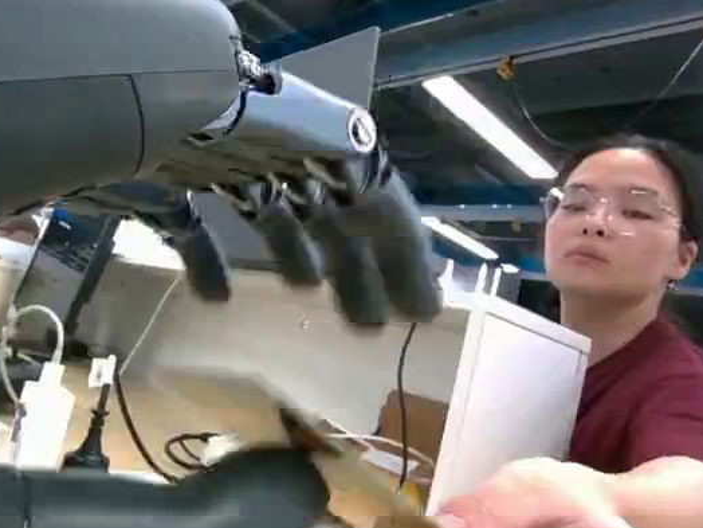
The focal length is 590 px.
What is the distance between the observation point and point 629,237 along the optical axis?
2.254 ft

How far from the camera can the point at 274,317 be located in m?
0.91

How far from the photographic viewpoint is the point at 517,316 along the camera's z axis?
1.684 ft

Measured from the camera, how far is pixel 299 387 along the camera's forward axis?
82.1 cm

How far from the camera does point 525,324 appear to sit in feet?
1.72

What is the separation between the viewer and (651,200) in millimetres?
684

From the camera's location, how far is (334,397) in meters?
0.77

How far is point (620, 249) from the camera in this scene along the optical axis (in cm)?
69.0
